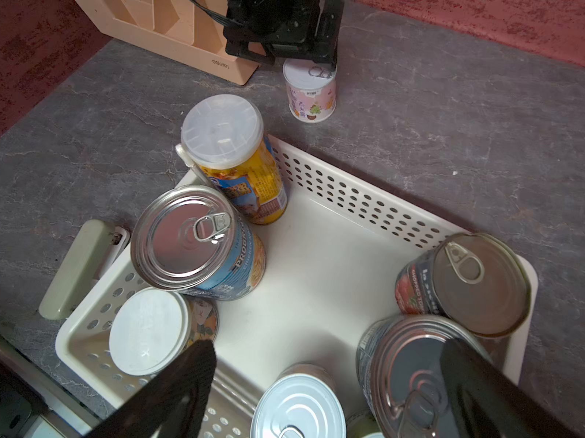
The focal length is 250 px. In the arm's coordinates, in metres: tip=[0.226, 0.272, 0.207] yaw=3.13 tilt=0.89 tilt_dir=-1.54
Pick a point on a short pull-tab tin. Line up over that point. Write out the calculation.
Short pull-tab tin: at (463, 259)
Going straight down, the gripper lands at: (333, 341)
Gap right in the image ≈ 0.104 m
Gap up in the image ≈ 0.057 m
Image right, in the arm's axes = (cos(yaw), sin(yaw)) = (cos(3.13), sin(3.13)) = (-1.000, 0.012)
Image up, in the arm's axes = (-sin(yaw), cos(yaw)) = (-0.012, -1.000)
Move = gap right × image right + gap up × image up = 0.104 × (-1.000, 0.012) + 0.057 × (-0.012, -1.000) = (-0.105, -0.056) m
New position = tip + move = (0.226, 0.272) + (-0.105, -0.056) = (0.121, 0.216) m
Distance to move = √((-0.105)² + (-0.056)²) = 0.119 m
Lined up already (within 0.02 m)? 0.119 ≥ 0.02, so no
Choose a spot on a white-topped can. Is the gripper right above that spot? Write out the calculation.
White-topped can: at (300, 409)
Going straight down, the gripper lands at: (333, 341)
Gap right in the image ≈ -0.025 m
Gap up in the image ≈ -0.045 m
Image right, in the arm's axes = (cos(yaw), sin(yaw)) = (cos(3.13), sin(3.13)) = (-1.000, 0.012)
Image up, in the arm's axes = (-sin(yaw), cos(yaw)) = (-0.012, -1.000)
Move = gap right × image right + gap up × image up = -0.025 × (-1.000, 0.012) + (-0.045) × (-0.012, -1.000) = (0.026, 0.045) m
New position = tip + move = (0.226, 0.272) + (0.026, 0.045) = (0.252, 0.317) m
Distance to move = √(0.026² + 0.045²) = 0.052 m
Lined up (within 0.02 m)? 0.052 ≥ 0.02, so no
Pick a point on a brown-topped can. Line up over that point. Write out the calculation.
Brown-topped can: at (465, 281)
Going straight down, the gripper lands at: (333, 341)
Gap right in the image ≈ 0.104 m
Gap up in the image ≈ 0.041 m
Image right, in the arm's axes = (cos(yaw), sin(yaw)) = (cos(3.13), sin(3.13)) = (-1.000, 0.012)
Image up, in the arm's axes = (-sin(yaw), cos(yaw)) = (-0.012, -1.000)
Move = gap right × image right + gap up × image up = 0.104 × (-1.000, 0.012) + 0.041 × (-0.012, -1.000) = (-0.104, -0.040) m
New position = tip + move = (0.226, 0.272) + (-0.104, -0.040) = (0.122, 0.232) m
Distance to move = √((-0.104)² + (-0.040)²) = 0.111 m
Lined up already (within 0.02 m)? 0.111 ≥ 0.02, so no
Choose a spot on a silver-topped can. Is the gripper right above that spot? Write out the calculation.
Silver-topped can: at (197, 251)
Going straight down, the gripper lands at: (333, 341)
Gap right in the image ≈ -0.110 m
Gap up in the image ≈ 0.063 m
Image right, in the arm's axes = (cos(yaw), sin(yaw)) = (cos(3.13), sin(3.13)) = (-1.000, 0.012)
Image up, in the arm's axes = (-sin(yaw), cos(yaw)) = (-0.012, -1.000)
Move = gap right × image right + gap up × image up = -0.110 × (-1.000, 0.012) + 0.063 × (-0.012, -1.000) = (0.109, -0.064) m
New position = tip + move = (0.226, 0.272) + (0.109, -0.064) = (0.335, 0.208) m
Distance to move = √(0.109² + (-0.064)²) = 0.126 m
Lined up (within 0.02 m)? 0.126 ≥ 0.02, so no
